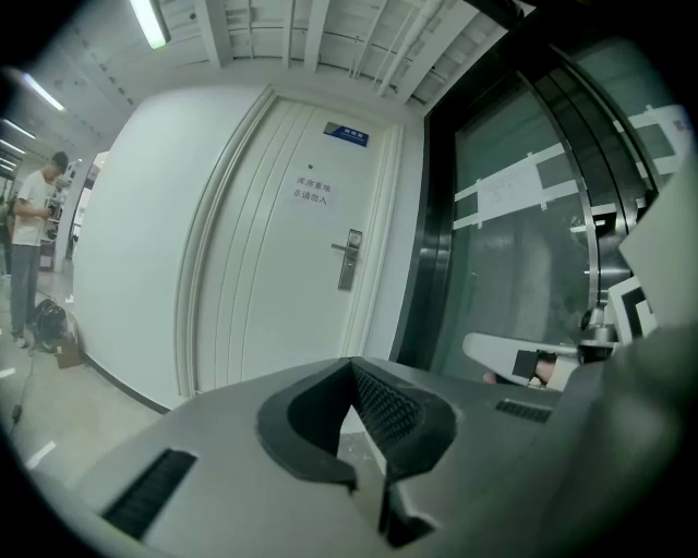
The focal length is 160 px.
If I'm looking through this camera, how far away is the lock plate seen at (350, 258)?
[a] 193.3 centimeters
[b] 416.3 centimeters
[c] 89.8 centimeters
c
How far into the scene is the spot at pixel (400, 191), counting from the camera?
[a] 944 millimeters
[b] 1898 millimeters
a
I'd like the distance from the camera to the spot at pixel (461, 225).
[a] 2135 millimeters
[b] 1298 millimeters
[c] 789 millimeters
c
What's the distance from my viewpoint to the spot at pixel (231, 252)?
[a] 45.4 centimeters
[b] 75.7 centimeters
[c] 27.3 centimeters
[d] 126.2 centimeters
b
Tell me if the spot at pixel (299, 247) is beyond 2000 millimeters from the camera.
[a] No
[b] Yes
a
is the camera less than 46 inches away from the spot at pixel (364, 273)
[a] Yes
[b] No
a
